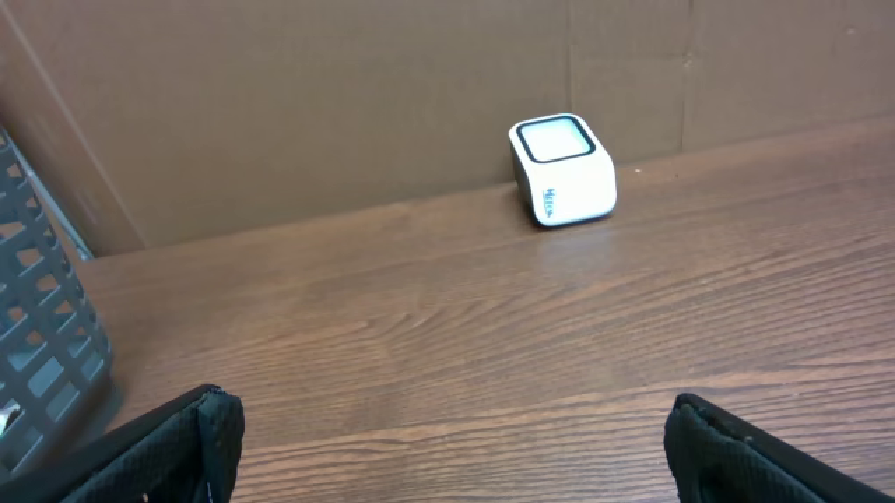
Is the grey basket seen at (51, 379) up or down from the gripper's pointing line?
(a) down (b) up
a
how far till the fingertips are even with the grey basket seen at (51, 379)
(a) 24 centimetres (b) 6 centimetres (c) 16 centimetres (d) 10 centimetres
c
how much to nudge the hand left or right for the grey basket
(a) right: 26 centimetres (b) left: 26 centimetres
b
